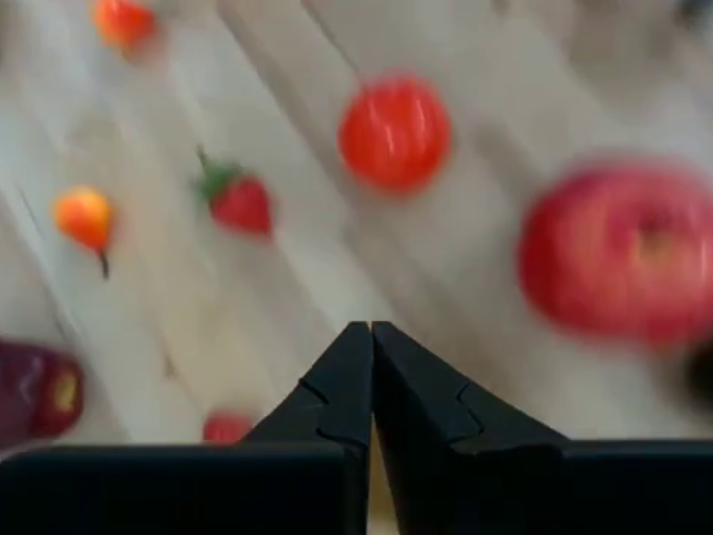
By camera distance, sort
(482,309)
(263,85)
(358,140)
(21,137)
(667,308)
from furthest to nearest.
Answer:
(21,137)
(263,85)
(482,309)
(358,140)
(667,308)

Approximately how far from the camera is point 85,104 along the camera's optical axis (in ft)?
0.95

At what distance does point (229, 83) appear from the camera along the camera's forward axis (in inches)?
10.81

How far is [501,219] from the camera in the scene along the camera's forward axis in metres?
0.25

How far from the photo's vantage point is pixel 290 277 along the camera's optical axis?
261mm

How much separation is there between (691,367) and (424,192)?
0.15m

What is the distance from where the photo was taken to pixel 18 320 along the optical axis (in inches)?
11.29

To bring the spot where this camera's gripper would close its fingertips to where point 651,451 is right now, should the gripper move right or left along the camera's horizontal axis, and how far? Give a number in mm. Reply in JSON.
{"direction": "right", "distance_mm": 17}

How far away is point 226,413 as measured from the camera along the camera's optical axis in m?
0.26

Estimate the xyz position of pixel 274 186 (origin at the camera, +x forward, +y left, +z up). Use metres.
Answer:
(0.266, 0.046, 0.045)

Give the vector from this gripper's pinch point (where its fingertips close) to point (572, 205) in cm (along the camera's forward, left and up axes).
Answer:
(7.3, -7.5, 4.1)

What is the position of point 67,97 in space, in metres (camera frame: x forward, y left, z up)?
(0.291, 0.181, 0.106)

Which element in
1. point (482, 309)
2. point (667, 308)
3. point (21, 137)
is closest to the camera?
point (667, 308)

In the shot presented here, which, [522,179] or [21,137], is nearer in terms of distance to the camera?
[522,179]

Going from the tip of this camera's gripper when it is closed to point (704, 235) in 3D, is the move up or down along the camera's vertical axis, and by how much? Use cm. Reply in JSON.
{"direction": "up", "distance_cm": 2.9}

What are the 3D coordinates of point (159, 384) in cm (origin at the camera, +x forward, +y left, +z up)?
(26.9, 11.2, -6.6)

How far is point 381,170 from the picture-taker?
8.65 inches

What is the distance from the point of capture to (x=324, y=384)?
0.244 ft

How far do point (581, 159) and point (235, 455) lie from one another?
248 millimetres

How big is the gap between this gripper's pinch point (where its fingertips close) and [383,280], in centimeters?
14.4

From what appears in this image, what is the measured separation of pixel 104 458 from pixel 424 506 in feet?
0.16

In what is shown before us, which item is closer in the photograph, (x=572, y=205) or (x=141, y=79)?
(x=572, y=205)

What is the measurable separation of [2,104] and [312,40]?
0.684ft

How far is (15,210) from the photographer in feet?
0.96

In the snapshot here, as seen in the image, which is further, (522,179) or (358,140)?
(522,179)

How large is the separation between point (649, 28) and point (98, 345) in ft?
1.11

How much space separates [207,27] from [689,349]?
1.001 ft
